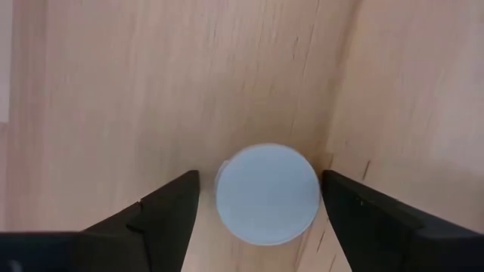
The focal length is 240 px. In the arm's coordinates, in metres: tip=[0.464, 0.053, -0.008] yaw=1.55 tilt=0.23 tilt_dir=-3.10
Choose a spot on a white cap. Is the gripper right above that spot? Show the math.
White cap: at (266, 193)
Going straight down, the gripper lands at: (264, 178)
Gap right in the picture ≈ 0.000 m
Gap up in the picture ≈ 0.000 m
Picture right, in the arm's axes = (cos(yaw), sin(yaw)) = (cos(1.55), sin(1.55)) = (0.021, 1.000)
Picture up, in the arm's axes = (-sin(yaw), cos(yaw)) = (-1.000, 0.021)
Move = gap right * picture right + gap up * picture up = 0.000 * (0.021, 1.000) + 0.000 * (-1.000, 0.021) = (0.000, 0.000) m
Goal = tip + move = (0.464, 0.053) + (0.000, 0.000) = (0.464, 0.053) m
Distance to move = sqrt(0.000^2 + 0.000^2) = 0.000 m
Lined up (within 0.02 m)? 0.000 < 0.02, so yes
